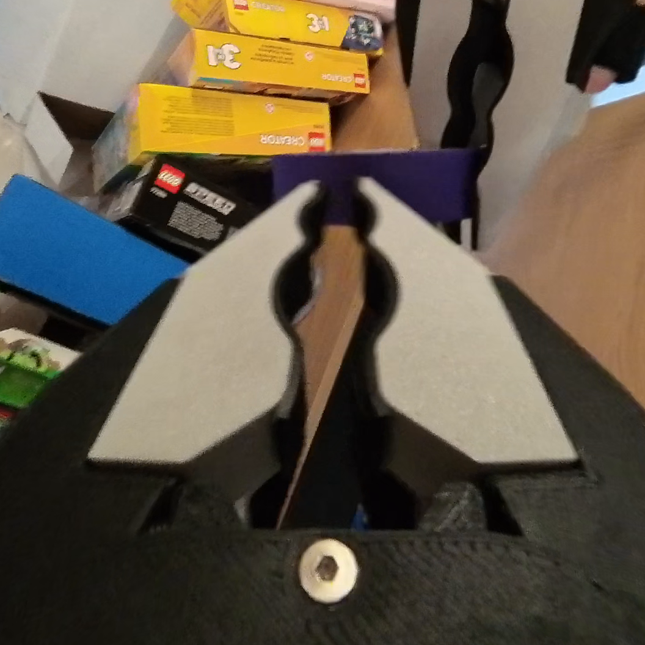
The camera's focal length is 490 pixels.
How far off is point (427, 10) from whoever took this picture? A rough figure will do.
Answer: 17 cm
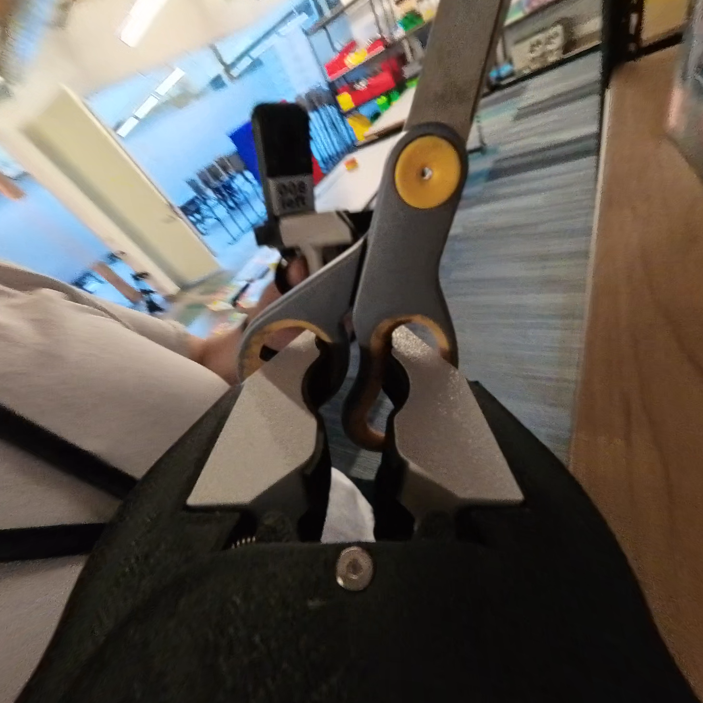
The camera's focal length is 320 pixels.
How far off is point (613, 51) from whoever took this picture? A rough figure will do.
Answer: 41 cm
